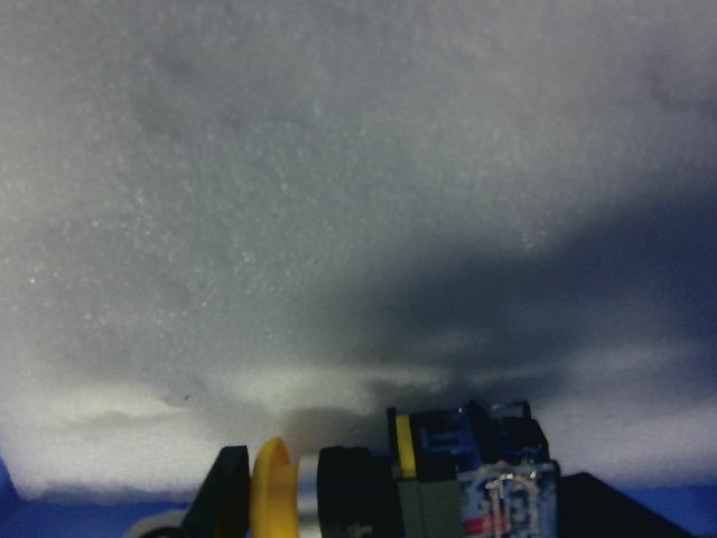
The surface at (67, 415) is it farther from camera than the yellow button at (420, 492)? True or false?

True

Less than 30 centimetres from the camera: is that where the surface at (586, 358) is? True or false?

True

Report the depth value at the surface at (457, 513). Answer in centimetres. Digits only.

12.9

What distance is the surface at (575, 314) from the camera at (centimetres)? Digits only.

13.6

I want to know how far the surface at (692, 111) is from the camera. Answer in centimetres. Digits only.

11.3

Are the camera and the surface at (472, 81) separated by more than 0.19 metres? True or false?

False

